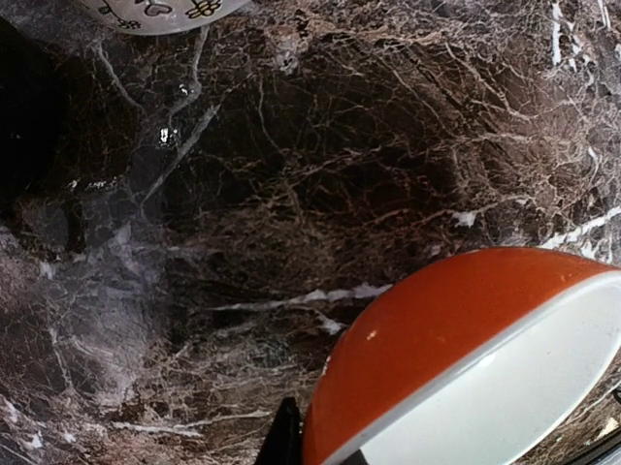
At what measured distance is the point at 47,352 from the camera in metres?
0.12

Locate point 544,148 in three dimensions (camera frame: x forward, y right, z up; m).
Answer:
(0.124, 0.114, 0.040)

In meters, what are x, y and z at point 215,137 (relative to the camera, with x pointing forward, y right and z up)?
(0.110, -0.030, 0.034)

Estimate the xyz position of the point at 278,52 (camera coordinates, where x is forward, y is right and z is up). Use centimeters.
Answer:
(10.6, -0.8, 6.4)

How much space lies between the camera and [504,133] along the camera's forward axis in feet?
0.39

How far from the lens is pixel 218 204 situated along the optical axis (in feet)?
0.38

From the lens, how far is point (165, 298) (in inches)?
4.74

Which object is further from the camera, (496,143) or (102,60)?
(496,143)

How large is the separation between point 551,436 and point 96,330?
1.018ft

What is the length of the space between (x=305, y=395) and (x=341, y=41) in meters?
0.15

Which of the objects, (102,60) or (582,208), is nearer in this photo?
(102,60)

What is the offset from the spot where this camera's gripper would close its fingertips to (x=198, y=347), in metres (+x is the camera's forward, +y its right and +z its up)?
(0.033, -0.045, 0.008)

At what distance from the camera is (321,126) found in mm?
113

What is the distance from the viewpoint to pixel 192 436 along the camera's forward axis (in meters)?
0.14

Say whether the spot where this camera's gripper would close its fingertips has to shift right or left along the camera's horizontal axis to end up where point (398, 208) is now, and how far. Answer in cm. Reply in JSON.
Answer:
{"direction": "right", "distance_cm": 3.4}

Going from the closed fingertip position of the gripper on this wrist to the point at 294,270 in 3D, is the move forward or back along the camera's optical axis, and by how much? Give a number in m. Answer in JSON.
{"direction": "forward", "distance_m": 0.031}

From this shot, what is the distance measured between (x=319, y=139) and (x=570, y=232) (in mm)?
139

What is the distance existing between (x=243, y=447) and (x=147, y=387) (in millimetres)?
56

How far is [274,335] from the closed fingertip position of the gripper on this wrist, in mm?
40

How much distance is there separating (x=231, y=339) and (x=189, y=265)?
3.4cm

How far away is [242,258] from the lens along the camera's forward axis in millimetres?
120

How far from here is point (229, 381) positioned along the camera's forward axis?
0.428 feet

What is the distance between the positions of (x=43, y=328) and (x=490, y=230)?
20.7 cm

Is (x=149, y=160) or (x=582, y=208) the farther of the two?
(x=582, y=208)

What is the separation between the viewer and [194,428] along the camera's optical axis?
5.30 inches
